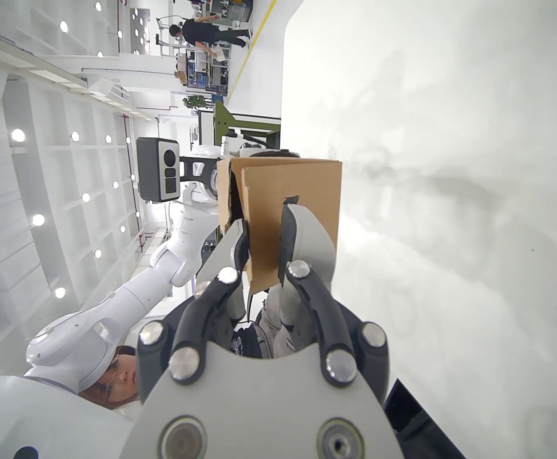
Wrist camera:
the point at <141, 294> depth from viewpoint ... 45.0 cm
the point at <326, 366> depth from viewpoint ... 5.5 cm
the point at <104, 268> depth from viewpoint ... 436.9 cm
the point at <406, 229> depth from viewpoint ... 24.0 cm
the point at <495, 258> depth from viewpoint ... 15.5 cm
the point at <333, 174> depth from viewpoint ... 14.4 cm
Distance (the point at <356, 74>, the point at <141, 294>) ... 59.1 cm
